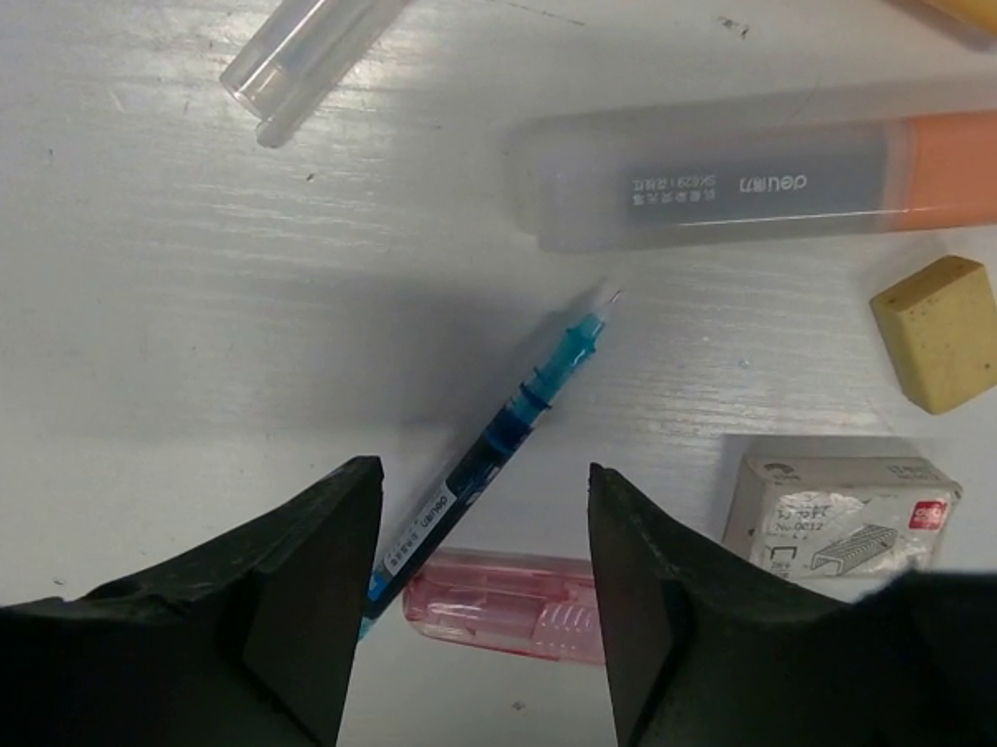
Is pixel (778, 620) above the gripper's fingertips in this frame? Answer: no
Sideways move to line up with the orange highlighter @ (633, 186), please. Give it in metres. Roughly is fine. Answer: 0.03 metres right
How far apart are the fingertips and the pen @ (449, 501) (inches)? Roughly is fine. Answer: 1 inch
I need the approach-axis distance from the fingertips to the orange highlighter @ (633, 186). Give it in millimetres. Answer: 44 millimetres
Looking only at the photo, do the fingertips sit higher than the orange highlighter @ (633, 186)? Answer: no
